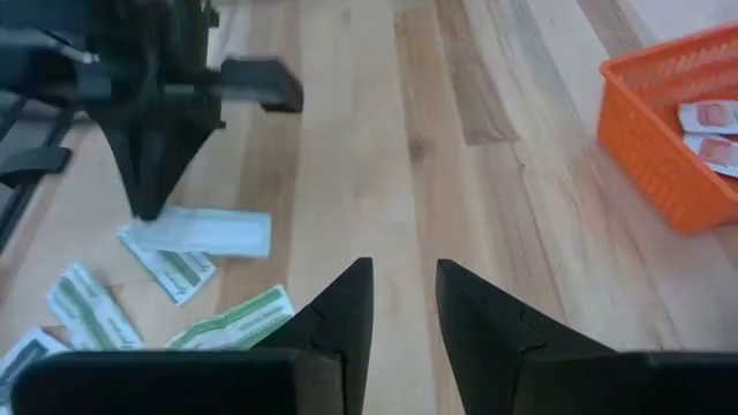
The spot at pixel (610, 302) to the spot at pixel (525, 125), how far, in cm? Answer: About 14 cm.
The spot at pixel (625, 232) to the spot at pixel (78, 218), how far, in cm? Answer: About 40 cm.
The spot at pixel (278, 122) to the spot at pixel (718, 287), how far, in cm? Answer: About 32 cm.
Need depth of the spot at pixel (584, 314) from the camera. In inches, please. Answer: About 8 in.
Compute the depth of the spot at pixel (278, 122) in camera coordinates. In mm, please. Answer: About 323 mm.
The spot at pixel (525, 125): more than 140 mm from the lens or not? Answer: Yes.
